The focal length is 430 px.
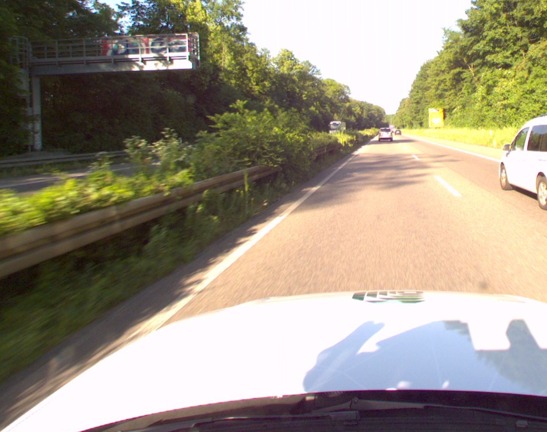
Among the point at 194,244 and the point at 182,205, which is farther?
the point at 182,205

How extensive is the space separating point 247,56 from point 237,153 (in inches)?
2935

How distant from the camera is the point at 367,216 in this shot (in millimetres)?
7676

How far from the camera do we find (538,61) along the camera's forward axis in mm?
31345

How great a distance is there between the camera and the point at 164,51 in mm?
25133

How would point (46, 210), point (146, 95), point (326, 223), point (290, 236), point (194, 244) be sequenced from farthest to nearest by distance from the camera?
1. point (146, 95)
2. point (326, 223)
3. point (290, 236)
4. point (194, 244)
5. point (46, 210)

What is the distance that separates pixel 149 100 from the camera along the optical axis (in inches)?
1361

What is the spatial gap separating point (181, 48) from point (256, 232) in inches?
818

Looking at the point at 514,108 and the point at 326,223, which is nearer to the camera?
the point at 326,223

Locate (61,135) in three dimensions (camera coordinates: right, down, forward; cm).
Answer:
(-1249, -512, 3013)

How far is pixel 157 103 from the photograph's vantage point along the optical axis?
1614 inches

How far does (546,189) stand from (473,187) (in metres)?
3.21

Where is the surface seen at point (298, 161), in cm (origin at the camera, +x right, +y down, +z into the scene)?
(78, -153, 1263)

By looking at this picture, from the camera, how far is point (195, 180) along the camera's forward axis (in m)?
7.12

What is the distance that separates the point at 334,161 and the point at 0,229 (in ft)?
55.9

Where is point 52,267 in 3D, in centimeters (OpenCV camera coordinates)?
(-183, 38, 455)

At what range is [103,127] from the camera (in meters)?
32.9

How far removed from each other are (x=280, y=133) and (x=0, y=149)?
19576 mm

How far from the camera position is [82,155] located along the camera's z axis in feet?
89.1

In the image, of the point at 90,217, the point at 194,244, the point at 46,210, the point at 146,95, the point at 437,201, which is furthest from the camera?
the point at 146,95

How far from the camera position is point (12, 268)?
416 centimetres

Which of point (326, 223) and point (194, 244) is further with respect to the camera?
point (326, 223)

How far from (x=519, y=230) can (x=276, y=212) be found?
4.37m
